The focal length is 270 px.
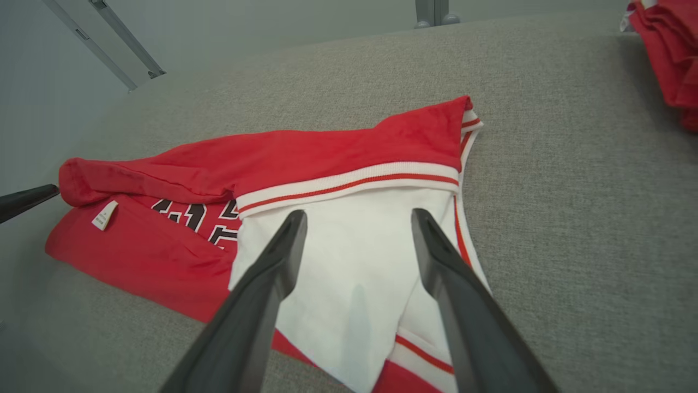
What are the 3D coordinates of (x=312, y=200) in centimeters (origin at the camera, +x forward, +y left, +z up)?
(17.8, 2.2, -0.4)

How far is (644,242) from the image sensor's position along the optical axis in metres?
0.13

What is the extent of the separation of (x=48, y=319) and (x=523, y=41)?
538 millimetres

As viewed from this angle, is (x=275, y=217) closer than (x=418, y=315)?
No

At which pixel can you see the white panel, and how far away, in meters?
(354, 245), 0.157 meters

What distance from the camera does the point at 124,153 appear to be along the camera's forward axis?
0.37 metres

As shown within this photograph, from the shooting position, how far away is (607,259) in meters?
0.13

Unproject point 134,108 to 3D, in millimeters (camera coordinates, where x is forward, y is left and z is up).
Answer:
(462, 371, 150)

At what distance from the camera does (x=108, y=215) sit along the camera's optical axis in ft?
0.86

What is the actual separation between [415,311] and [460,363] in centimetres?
7.0

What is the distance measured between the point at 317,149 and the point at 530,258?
0.15 m

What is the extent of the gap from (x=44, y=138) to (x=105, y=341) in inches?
32.95

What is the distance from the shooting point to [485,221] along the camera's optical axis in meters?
0.16

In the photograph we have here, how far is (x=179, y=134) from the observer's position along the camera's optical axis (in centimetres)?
33.7

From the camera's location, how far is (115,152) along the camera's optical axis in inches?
14.98

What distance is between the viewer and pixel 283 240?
87 millimetres

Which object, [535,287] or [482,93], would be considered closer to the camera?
[535,287]
